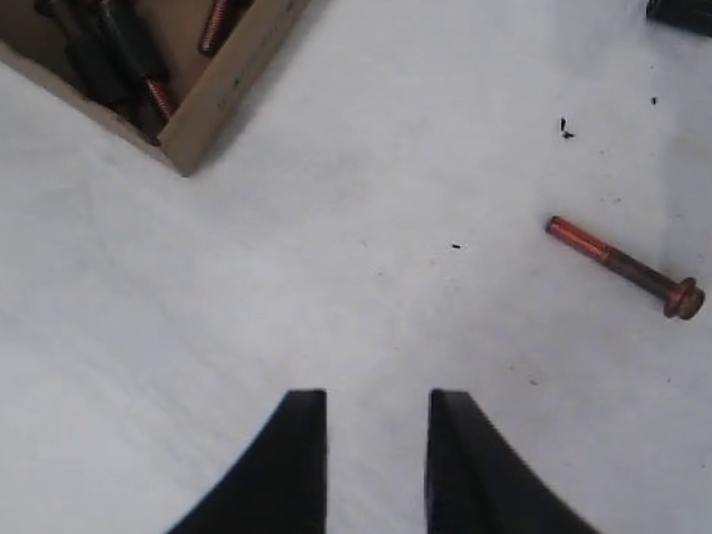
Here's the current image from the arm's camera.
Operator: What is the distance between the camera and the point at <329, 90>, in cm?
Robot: Approx. 34.1 centimeters.
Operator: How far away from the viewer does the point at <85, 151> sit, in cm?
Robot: Approx. 33.2 centimeters.
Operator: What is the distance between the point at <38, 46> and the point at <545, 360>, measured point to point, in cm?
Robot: Approx. 26.8 centimeters.
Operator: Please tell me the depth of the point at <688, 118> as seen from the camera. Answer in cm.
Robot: Approx. 34.7 centimeters.
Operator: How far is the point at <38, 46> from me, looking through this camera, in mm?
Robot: Approx. 334 millimeters.
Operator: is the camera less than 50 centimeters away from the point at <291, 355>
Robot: Yes.
